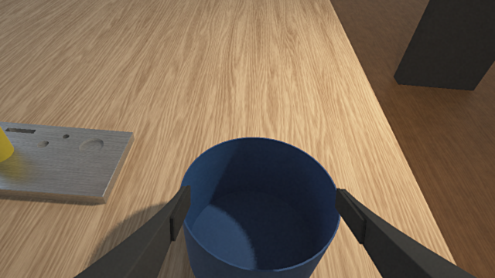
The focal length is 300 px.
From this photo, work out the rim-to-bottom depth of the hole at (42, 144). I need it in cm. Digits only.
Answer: 0.3
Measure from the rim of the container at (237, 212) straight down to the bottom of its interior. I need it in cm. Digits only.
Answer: 6.9
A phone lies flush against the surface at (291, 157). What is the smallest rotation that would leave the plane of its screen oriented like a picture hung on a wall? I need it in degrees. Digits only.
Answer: 1
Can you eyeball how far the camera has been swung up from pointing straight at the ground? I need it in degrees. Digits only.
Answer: 47
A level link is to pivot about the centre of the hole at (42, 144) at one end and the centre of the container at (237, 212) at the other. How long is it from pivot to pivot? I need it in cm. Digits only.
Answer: 22.8
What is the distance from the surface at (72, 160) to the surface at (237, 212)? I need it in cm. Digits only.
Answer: 16.7
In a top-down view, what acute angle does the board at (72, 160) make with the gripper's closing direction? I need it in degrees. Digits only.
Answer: 1
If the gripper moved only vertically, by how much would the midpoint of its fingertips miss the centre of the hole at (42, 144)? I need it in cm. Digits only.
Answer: 23.9
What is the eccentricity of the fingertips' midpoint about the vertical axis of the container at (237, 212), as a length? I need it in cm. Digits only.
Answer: 3.2
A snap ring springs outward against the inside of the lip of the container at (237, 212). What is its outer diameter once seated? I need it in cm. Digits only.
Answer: 10.7
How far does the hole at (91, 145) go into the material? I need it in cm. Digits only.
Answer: 0.3
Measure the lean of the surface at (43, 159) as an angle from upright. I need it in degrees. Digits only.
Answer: 90
